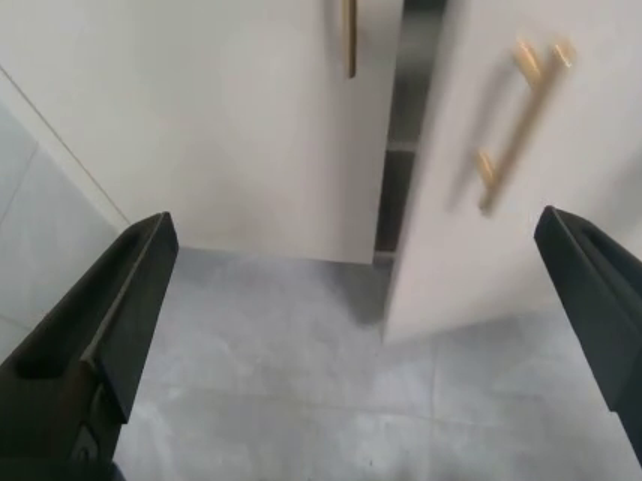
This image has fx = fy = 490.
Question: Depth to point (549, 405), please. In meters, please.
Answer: 0.826

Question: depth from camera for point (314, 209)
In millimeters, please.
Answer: 688

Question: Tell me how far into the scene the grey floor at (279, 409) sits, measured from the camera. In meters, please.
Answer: 0.846

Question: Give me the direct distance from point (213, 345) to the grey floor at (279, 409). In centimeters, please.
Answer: 17.5

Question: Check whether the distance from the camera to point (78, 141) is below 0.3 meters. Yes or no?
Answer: no

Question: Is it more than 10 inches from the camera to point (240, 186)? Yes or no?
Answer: yes

